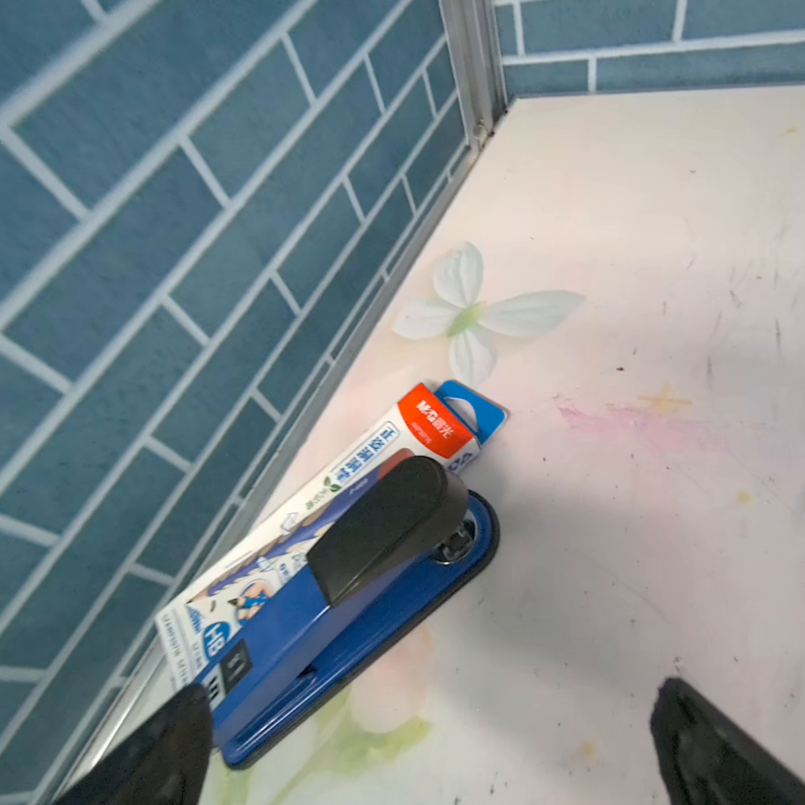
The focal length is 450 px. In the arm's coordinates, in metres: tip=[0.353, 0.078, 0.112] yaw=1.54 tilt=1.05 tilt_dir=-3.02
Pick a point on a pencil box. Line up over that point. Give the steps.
Pencil box: pixel (359, 474)
Spot straight below the gripper: (499, 708)
Error right in the image ≈ -0.066 m
Error up in the image ≈ 0.103 m
Image right, in the arm's axes = (cos(yaw), sin(yaw)) = (cos(1.54), sin(1.54)) = (0.031, 1.000)
Image up, in the arm's axes = (-sin(yaw), cos(yaw)) = (-1.000, 0.031)
Move = error right × image right + error up × image up = -0.066 × (0.031, 1.000) + 0.103 × (-1.000, 0.031) = (-0.105, -0.063) m
New position = tip + move = (0.353, 0.078) + (-0.105, -0.063) = (0.248, 0.015) m
Distance to move = √((-0.105)² + (-0.063)²) = 0.122 m
Lined up to begin with (within 0.02 m)? 0.122 ≥ 0.02, so no
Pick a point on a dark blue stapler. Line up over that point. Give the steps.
Dark blue stapler: pixel (359, 601)
Spot straight below the gripper: (499, 708)
Error right in the image ≈ -0.049 m
Error up in the image ≈ 0.034 m
Image right, in the arm's axes = (cos(yaw), sin(yaw)) = (cos(1.54), sin(1.54)) = (0.031, 1.000)
Image up, in the arm's axes = (-sin(yaw), cos(yaw)) = (-1.000, 0.031)
Move = error right × image right + error up × image up = -0.049 × (0.031, 1.000) + 0.034 × (-1.000, 0.031) = (-0.036, -0.048) m
New position = tip + move = (0.353, 0.078) + (-0.036, -0.048) = (0.317, 0.030) m
Distance to move = √((-0.036)² + (-0.048)²) = 0.060 m
Lined up to begin with (within 0.02 m)? 0.060 ≥ 0.02, so no
